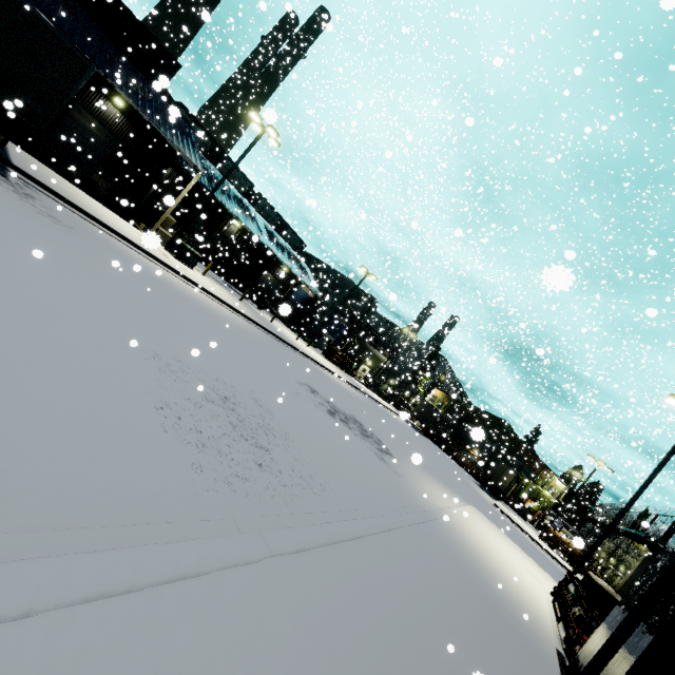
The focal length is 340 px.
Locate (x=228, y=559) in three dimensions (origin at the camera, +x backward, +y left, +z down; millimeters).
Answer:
(-3375, 1092, 2220)

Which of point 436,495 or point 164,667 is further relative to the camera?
point 436,495

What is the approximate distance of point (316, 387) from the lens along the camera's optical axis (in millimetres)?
18625

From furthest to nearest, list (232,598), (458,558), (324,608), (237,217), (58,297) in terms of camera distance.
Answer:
(237,217) → (458,558) → (58,297) → (324,608) → (232,598)

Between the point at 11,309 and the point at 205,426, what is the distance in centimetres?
332

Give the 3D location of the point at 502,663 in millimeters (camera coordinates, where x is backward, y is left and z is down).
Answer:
(-5688, -2782, 5501)

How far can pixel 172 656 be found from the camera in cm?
234

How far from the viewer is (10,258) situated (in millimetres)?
6262

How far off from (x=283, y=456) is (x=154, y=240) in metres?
5.63

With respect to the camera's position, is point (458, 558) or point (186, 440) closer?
point (186, 440)

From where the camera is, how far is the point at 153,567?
8.99 ft

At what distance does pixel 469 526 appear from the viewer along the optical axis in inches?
550

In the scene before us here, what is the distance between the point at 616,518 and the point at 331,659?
16.4 meters

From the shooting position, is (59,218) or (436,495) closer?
(59,218)

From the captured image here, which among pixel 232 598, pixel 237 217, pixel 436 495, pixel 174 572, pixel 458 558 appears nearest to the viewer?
pixel 174 572

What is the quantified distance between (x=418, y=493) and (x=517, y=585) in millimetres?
4183

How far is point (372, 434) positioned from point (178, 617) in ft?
54.4

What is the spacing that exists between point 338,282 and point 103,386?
140ft

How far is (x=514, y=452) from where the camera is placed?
177 ft

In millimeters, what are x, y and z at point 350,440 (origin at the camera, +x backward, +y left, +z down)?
(-13391, -523, 4080)

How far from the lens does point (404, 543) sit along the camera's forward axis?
7215 millimetres

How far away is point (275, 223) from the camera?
1795 inches

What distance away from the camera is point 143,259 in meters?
15.0
